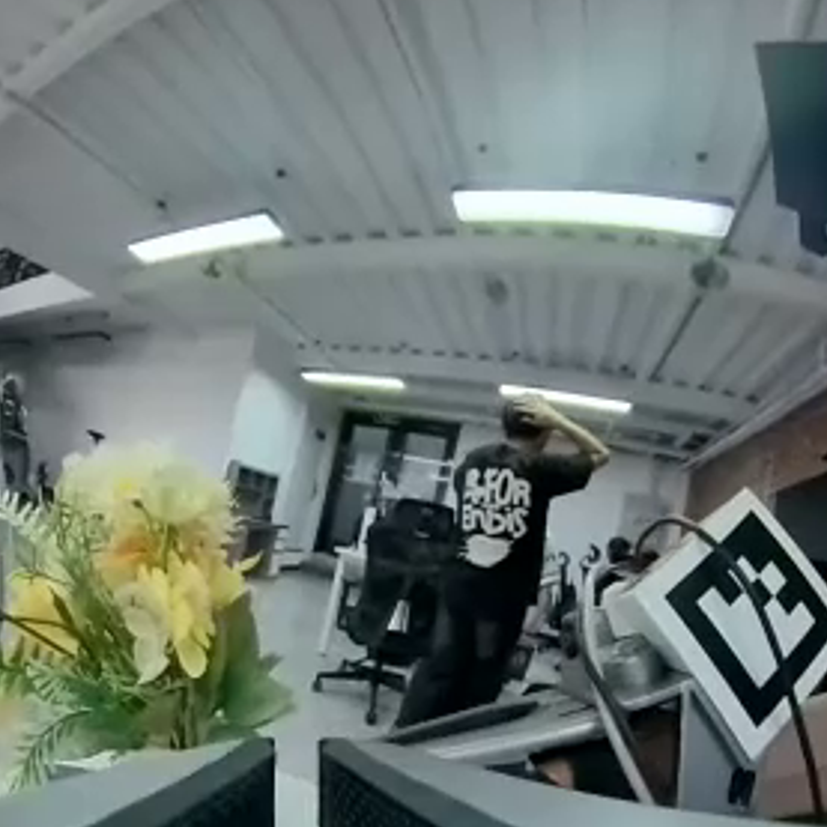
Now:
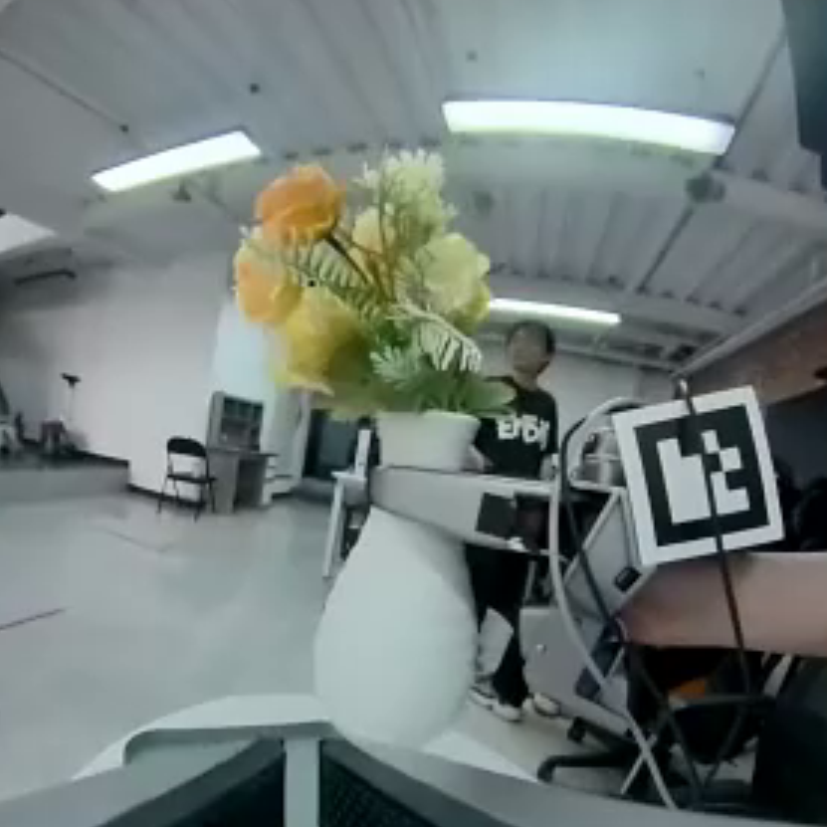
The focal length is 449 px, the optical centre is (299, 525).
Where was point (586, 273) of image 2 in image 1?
[598, 361]
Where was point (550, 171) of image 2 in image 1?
[560, 260]
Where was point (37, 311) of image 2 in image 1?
[70, 368]
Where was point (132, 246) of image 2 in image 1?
[164, 315]
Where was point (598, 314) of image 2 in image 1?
[611, 403]
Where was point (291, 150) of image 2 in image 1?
[314, 235]
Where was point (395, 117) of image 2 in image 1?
[411, 208]
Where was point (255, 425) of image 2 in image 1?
[269, 496]
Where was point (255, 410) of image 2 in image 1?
[270, 481]
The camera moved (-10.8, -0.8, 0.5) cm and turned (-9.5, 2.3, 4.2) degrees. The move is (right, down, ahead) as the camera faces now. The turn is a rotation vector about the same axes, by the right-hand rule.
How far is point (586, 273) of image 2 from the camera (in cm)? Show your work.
In image 1: (598, 361)
Lens distortion: too large to triangulate
Estimated depth ≈ 332.1 cm
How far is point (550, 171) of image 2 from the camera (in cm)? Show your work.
In image 1: (560, 260)
Lens distortion: too large to triangulate
Estimated depth ≈ 203.7 cm
